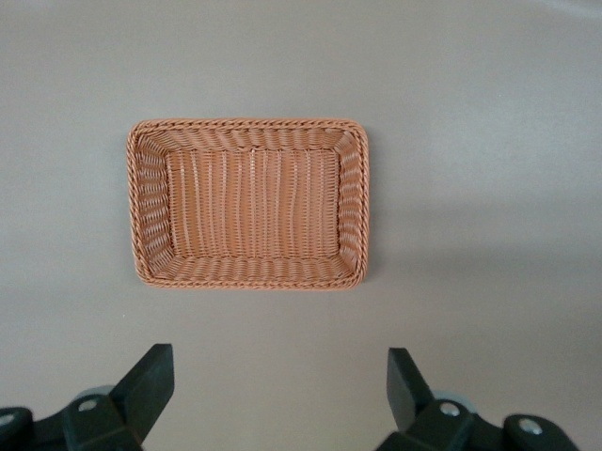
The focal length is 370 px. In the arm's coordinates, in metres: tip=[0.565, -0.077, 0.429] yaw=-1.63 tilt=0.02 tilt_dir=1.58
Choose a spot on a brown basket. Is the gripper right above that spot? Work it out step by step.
Brown basket: pixel (249, 124)
Going straight down, the gripper lands at: (303, 244)
Gap right in the image ≈ -0.071 m
Gap up in the image ≈ 0.179 m
Image right, in the arm's axes = (cos(yaw), sin(yaw)) = (cos(-1.63), sin(-1.63)) = (-0.059, -0.998)
Image up, in the arm's axes = (-sin(yaw), cos(yaw)) = (0.998, -0.059)
Move = gap right × image right + gap up × image up = -0.071 × (-0.059, -0.998) + 0.179 × (0.998, -0.059) = (0.183, 0.060) m
Goal = tip + move = (0.565, -0.077) + (0.183, 0.060) = (0.748, -0.017) m
Distance to move = √(0.183² + 0.060²) = 0.193 m
Lined up (within 0.02 m)? 0.193 ≥ 0.02, so no
